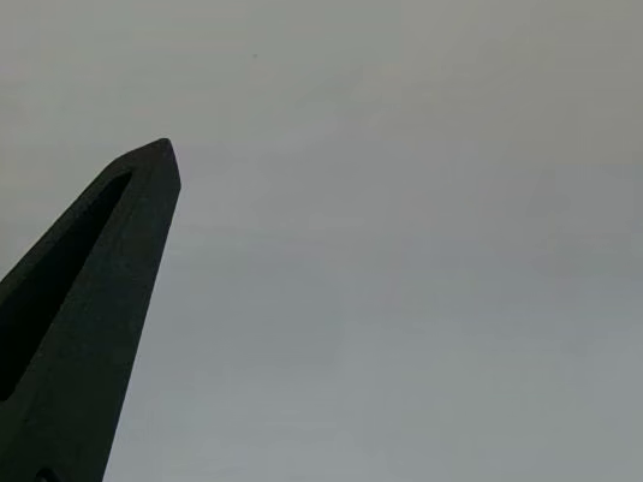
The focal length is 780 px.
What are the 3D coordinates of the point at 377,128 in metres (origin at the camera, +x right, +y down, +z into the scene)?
(0.035, -0.068, 0.461)

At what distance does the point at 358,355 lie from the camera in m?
0.353

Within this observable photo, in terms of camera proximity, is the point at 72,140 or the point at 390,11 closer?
the point at 72,140

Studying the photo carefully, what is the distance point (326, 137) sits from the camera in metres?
0.457

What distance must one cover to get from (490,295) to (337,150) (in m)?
0.132

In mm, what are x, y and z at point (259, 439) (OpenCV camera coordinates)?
(-25, 81, 330)

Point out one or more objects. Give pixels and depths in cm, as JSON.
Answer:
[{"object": "white table", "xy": [415, 236], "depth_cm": 39.8}]

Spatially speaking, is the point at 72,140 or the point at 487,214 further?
the point at 72,140

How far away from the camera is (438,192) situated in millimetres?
419

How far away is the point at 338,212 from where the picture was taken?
415 mm

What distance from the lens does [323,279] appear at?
0.385 m

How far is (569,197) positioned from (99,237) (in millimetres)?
349

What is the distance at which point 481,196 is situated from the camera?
16.34 inches

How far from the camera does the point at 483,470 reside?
1.018 feet

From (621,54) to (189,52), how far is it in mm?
291

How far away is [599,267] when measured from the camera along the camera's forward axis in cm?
37.5

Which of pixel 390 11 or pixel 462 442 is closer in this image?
pixel 462 442

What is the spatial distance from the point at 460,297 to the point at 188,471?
0.144 metres
